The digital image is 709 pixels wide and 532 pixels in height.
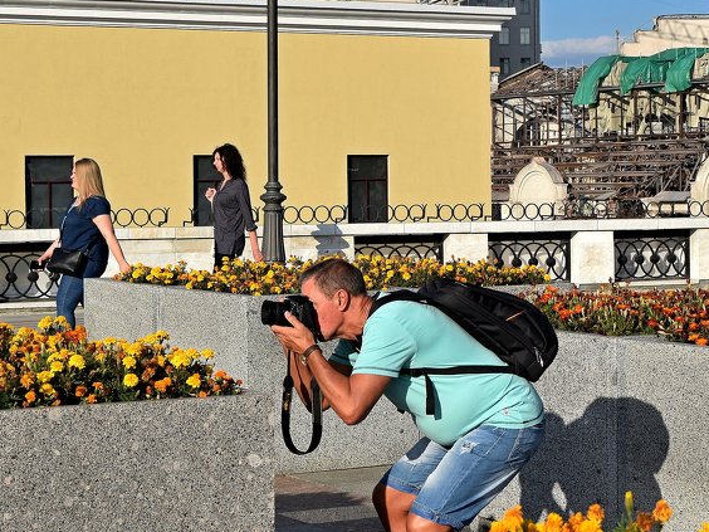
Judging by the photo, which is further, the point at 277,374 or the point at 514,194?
the point at 514,194

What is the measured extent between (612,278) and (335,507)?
52.9 feet

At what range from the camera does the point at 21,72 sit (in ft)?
99.3

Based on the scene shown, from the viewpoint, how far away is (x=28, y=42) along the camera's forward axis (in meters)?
30.3

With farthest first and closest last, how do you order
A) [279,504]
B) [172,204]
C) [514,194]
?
[514,194] > [172,204] > [279,504]

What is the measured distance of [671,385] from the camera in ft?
26.1

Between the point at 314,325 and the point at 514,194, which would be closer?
the point at 314,325

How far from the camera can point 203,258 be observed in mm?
23548

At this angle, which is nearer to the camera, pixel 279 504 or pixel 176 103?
pixel 279 504

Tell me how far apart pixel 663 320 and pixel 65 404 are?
3.77 metres

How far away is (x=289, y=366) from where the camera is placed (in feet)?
21.1

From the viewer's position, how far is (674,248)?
88.0 feet

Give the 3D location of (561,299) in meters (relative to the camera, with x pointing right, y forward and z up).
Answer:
(1.16, 9.49, -0.19)

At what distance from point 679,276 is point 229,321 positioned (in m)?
16.8

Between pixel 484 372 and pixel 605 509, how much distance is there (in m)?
2.22

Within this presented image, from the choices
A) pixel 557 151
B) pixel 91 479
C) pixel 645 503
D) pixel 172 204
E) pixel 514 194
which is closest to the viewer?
pixel 91 479

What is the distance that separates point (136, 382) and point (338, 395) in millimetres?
762

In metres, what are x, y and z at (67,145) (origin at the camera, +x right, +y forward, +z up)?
(-5.30, 30.96, 2.23)

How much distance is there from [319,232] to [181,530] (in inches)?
680

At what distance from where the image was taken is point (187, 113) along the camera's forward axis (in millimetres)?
32193

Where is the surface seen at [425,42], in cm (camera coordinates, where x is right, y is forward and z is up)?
(146, 3466, 460)

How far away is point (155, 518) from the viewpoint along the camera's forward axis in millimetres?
6008

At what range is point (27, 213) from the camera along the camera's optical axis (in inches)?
1196
